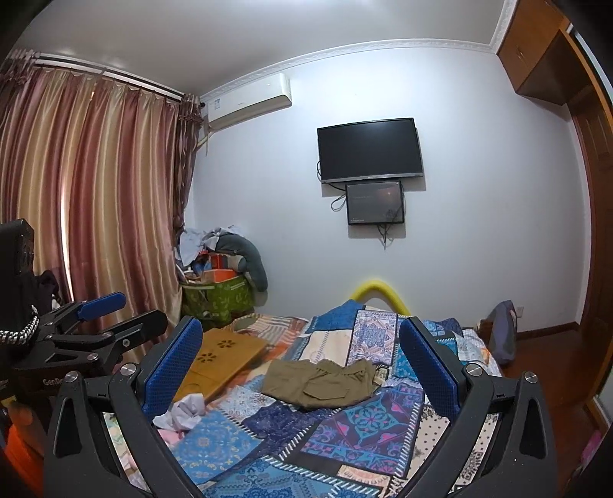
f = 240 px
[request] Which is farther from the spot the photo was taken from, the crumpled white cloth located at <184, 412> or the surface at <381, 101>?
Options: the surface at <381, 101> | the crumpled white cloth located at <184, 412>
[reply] the surface at <381, 101>
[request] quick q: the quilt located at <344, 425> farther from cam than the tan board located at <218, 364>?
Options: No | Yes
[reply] No
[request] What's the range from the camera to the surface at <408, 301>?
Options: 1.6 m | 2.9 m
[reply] 1.6 m
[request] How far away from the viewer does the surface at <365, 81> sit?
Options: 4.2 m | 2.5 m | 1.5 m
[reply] 1.5 m
